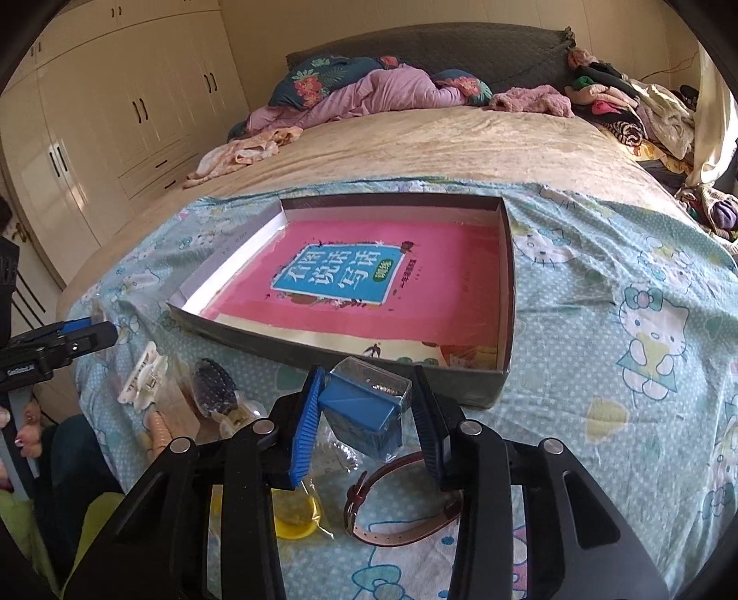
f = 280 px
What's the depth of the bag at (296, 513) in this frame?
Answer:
5.1 inches
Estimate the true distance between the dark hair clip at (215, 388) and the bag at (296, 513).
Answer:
4.2 inches
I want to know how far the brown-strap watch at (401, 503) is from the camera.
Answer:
5.2 inches
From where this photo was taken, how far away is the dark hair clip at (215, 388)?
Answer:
7.2 inches
